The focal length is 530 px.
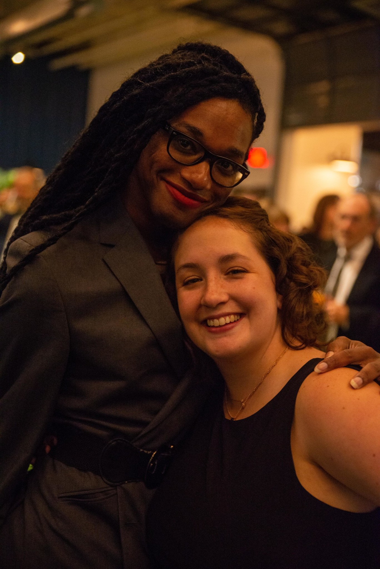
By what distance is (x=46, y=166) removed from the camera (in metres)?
7.57

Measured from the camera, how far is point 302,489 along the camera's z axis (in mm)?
1065

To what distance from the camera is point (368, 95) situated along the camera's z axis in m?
5.90

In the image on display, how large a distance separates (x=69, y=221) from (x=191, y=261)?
324mm

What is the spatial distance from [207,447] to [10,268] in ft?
2.13

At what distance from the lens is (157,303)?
53.2 inches

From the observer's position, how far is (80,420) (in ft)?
4.31

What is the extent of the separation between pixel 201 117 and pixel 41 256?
20.2 inches

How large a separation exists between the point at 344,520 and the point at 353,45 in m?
6.09

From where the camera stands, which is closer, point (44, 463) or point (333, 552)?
point (333, 552)

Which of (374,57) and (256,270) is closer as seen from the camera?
(256,270)

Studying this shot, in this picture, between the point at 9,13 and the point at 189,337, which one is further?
the point at 9,13

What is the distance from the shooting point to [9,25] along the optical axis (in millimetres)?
5648

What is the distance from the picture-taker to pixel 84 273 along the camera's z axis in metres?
1.30

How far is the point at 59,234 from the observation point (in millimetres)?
1276

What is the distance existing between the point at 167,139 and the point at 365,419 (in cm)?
80

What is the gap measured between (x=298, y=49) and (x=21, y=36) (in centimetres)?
332

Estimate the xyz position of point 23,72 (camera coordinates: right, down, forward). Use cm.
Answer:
(-104, -133, 332)

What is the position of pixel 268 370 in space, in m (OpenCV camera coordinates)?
(0.19, 0.21, 1.30)

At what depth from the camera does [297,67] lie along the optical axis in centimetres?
668

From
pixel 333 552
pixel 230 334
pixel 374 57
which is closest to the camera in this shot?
pixel 333 552

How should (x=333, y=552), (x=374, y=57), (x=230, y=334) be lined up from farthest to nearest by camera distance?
(x=374, y=57) → (x=230, y=334) → (x=333, y=552)

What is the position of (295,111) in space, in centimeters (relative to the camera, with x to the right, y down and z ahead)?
(135, -221, 677)
